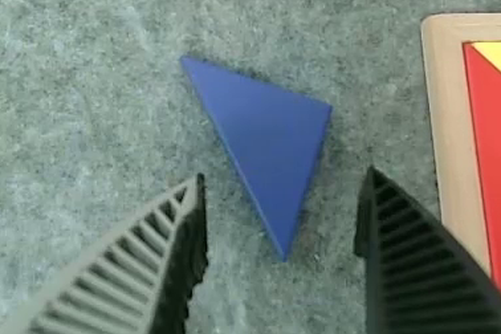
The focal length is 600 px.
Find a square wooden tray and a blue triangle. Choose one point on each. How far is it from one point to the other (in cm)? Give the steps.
Square wooden tray: at (443, 129), depth ≈ 18.8 cm
Blue triangle: at (261, 143), depth ≈ 17.4 cm
Gap in the image plane ≈ 5.7 cm
Depth gap = 18.8 - 17.4 = 1.4 cm
Distance = sqrt(gap in the image plane^2 + depth gap^2) = sqrt(5.7^2 + 1.4^2) = 5.9 cm
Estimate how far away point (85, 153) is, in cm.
17.6
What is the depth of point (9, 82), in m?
0.178
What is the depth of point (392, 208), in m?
0.117
